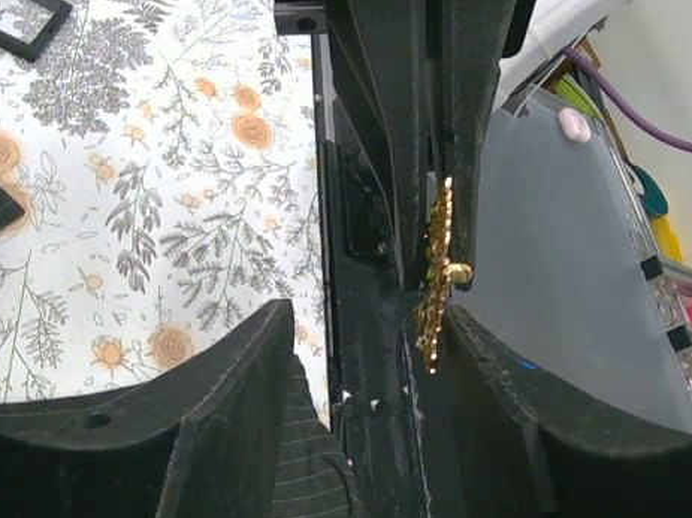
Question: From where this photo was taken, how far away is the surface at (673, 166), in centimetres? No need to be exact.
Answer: 226cm

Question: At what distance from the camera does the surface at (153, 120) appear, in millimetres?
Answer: 466mm

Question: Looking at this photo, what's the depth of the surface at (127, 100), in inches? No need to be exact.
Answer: 18in

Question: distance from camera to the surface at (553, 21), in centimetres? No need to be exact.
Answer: 42cm

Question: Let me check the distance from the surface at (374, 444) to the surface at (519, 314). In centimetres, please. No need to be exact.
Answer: 24cm

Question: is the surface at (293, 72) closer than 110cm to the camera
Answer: Yes

